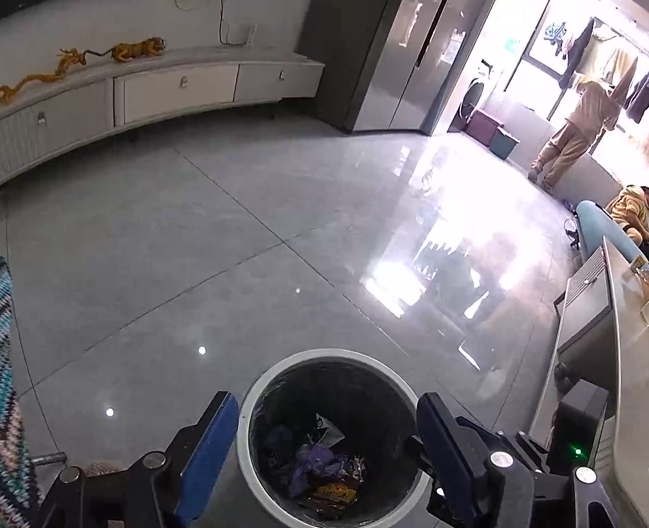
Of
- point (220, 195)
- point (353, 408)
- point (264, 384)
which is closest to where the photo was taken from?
point (264, 384)

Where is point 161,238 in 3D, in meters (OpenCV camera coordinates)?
(-0.467, -0.088, 0.826)

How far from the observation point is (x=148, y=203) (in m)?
0.924

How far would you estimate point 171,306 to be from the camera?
0.682 metres

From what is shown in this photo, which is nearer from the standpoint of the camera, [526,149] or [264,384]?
[264,384]

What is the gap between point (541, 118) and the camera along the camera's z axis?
2.631 meters

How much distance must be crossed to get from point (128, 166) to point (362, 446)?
4.124 ft

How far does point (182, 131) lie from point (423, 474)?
5.252 ft

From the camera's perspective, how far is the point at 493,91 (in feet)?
9.323

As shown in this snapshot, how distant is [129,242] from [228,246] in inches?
11.78

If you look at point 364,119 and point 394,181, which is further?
point 364,119

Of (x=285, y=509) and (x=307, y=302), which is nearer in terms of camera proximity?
(x=285, y=509)

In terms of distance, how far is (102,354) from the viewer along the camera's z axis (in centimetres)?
54.5

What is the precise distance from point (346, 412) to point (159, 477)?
428 millimetres

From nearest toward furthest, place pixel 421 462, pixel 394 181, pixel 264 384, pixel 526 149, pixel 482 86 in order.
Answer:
pixel 421 462, pixel 264 384, pixel 394 181, pixel 482 86, pixel 526 149

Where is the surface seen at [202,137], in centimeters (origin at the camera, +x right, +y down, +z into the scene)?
(-56.3, -61.5, 133.4)

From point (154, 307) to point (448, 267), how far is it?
953 mm

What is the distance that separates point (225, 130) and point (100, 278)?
1030 millimetres

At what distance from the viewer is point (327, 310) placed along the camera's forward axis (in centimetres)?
79.5

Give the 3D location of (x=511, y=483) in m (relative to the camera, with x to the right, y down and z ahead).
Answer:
(0.049, 0.054, 0.056)

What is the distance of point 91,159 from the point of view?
41.19 inches

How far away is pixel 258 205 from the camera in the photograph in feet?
3.410

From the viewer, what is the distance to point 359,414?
1.438ft
